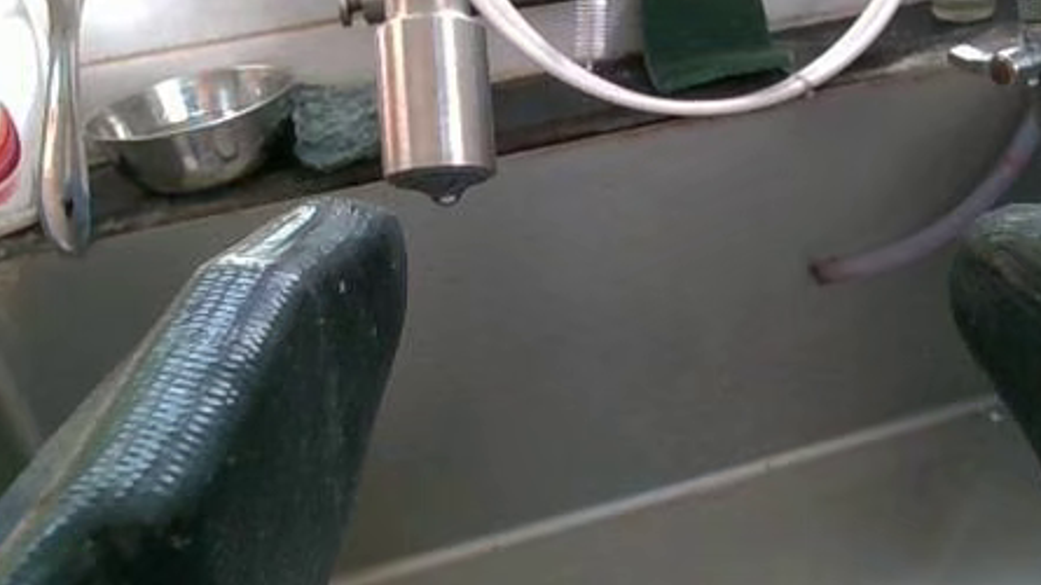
Operator: What width must the gripper clear to close on the small steel bowl at pixel <195, 132>? (in centimeters)
Robot: ~7.2 cm
